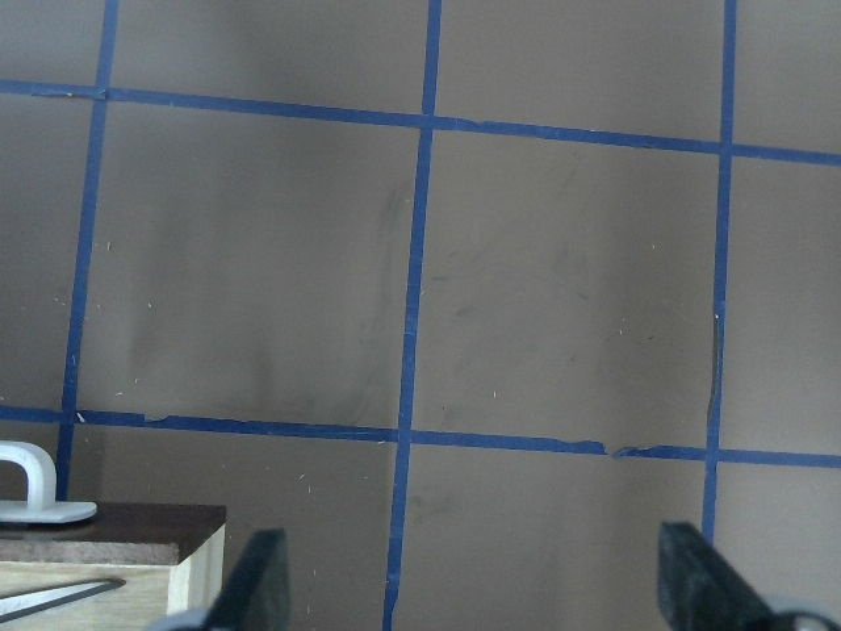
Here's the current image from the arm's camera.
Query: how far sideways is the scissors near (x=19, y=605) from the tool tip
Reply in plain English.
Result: Maybe 8.9 in to the left.
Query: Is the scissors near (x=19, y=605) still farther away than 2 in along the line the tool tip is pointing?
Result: yes
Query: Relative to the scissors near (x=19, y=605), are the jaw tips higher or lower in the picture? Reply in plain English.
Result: The jaw tips are higher in the picture.
